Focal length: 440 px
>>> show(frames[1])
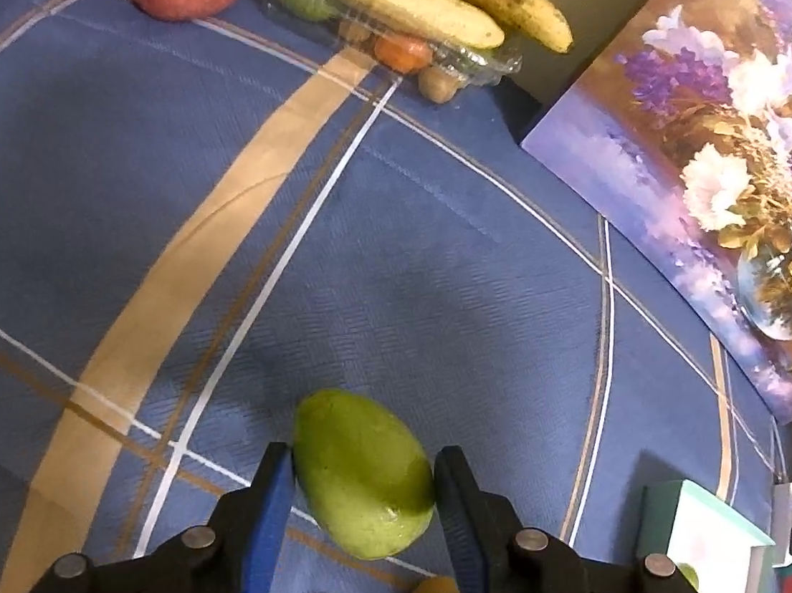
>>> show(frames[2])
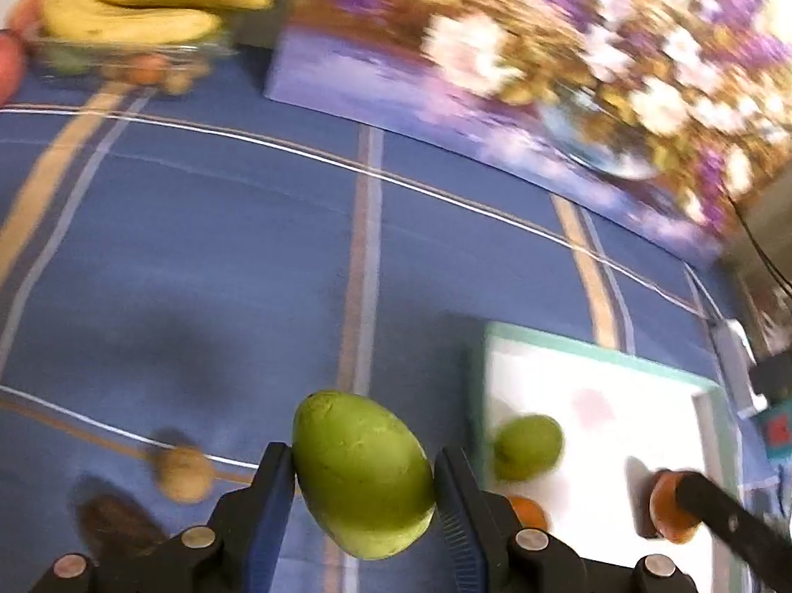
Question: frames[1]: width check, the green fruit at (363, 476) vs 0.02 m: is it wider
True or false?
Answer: true

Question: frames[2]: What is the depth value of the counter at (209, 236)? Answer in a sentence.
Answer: That's 0.25 m.

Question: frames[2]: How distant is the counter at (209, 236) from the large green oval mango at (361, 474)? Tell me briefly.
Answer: About 0.20 m apart.

